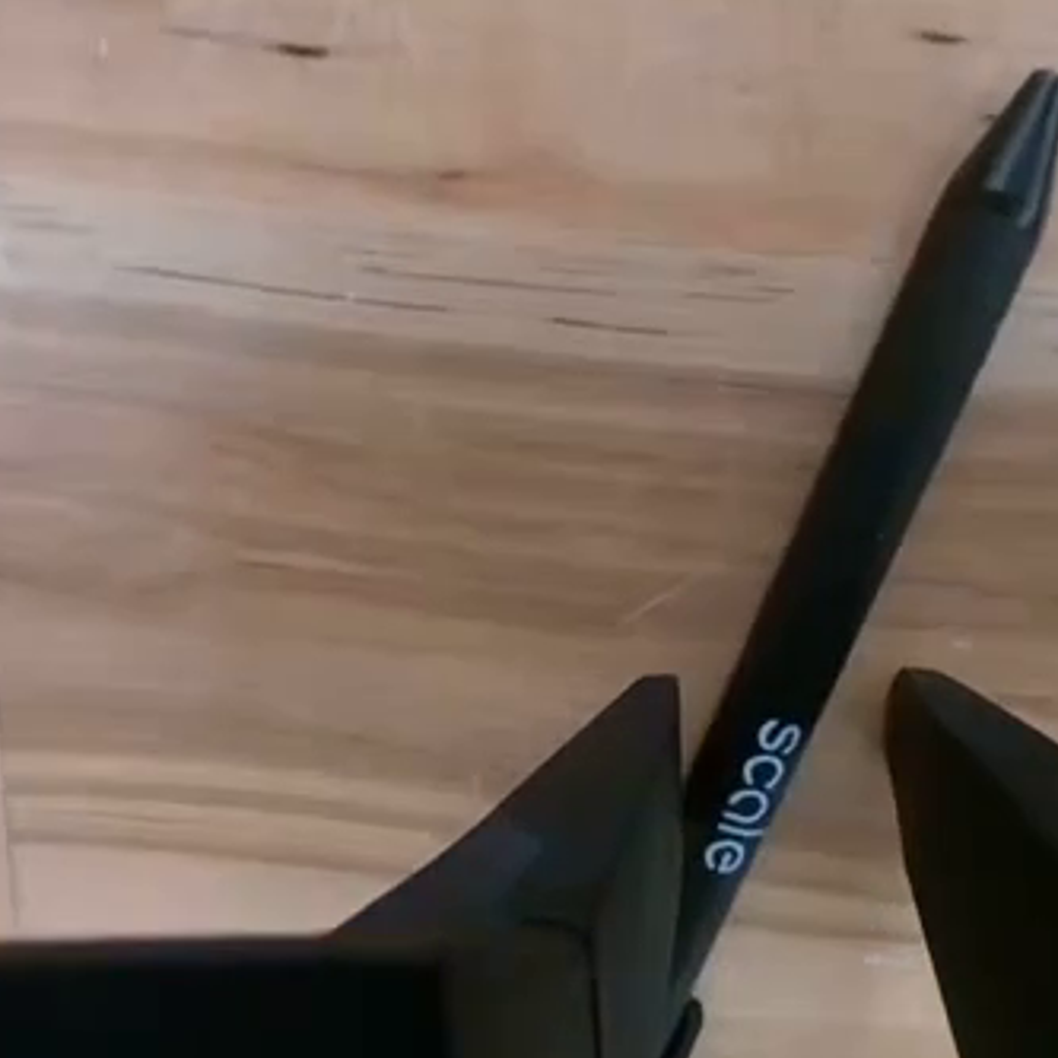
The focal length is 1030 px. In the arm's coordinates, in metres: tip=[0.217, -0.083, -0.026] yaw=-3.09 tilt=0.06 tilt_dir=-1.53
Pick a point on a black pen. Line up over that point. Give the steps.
Black pen: pixel (980, 236)
Going straight down, the gripper lands at: (783, 706)
Offset right in the picture ≈ 0.013 m
Offset up in the picture ≈ 0.047 m
Picture right, in the arm's axes = (cos(yaw), sin(yaw)) = (cos(-3.09), sin(-3.09)) = (-0.999, -0.052)
Picture up, in the arm's axes = (-sin(yaw), cos(yaw)) = (0.052, -0.999)
Move = offset right × picture right + offset up × picture up = 0.013 × (-0.999, -0.052) + 0.047 × (0.052, -0.999) = (-0.011, -0.048) m
Goal = tip + move = (0.217, -0.083) + (-0.011, -0.048) = (0.206, -0.131) m
Distance to move = √((-0.011)² + (-0.048)²) = 0.049 m
Lined up to begin with (within 0.02 m)? 0.049 ≥ 0.02, so no
